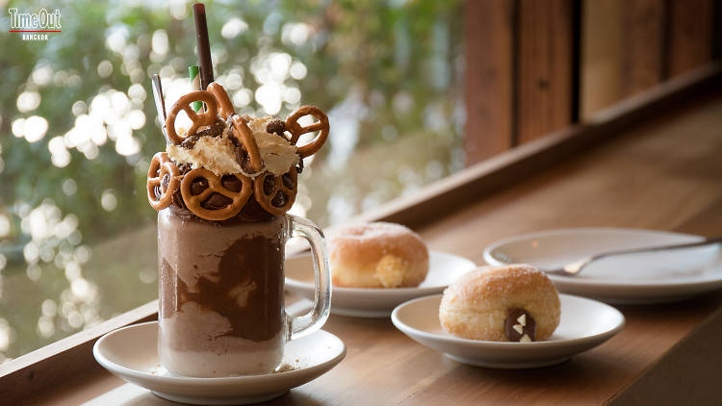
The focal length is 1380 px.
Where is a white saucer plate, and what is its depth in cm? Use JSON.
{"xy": [506, 354], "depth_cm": 95.2}
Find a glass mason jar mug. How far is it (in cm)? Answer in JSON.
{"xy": [231, 293], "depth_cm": 86.9}
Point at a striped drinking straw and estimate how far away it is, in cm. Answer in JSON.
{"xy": [194, 84], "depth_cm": 89.7}
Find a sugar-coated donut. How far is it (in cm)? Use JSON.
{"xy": [502, 305], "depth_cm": 97.6}
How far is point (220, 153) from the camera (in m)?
0.85
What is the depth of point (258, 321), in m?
0.88
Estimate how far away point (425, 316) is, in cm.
103.6
